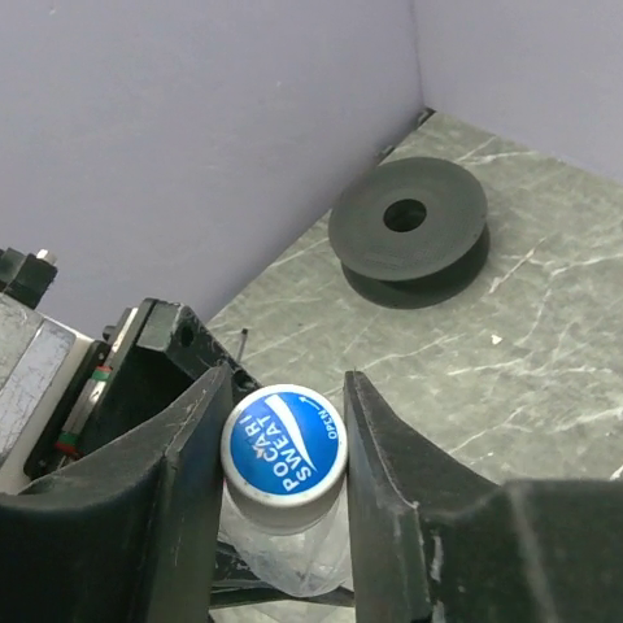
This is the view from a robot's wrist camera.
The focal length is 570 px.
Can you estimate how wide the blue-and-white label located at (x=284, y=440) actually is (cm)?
2.2 centimeters
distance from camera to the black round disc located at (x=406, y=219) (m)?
0.723 meters
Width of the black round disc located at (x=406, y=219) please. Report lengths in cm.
18.7 centimeters
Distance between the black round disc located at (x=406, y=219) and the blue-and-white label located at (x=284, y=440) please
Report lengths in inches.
25.0 inches
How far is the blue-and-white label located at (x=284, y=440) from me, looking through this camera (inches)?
4.7 inches
